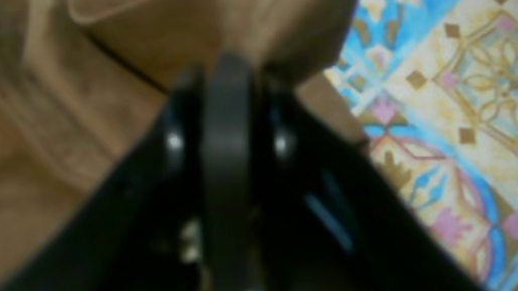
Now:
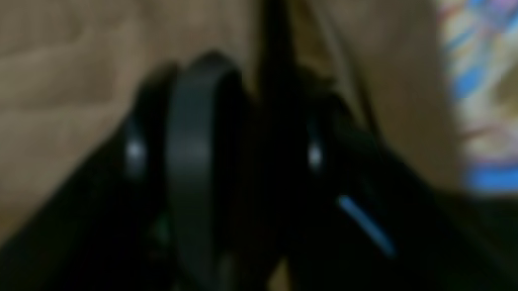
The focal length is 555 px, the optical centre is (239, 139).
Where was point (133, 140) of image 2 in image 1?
moved
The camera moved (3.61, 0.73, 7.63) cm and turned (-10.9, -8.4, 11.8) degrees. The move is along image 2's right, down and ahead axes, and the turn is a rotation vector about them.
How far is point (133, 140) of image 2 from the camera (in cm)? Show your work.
Match in image 1: it moved, so can't triangulate
Depth by eye: about 8.7 cm
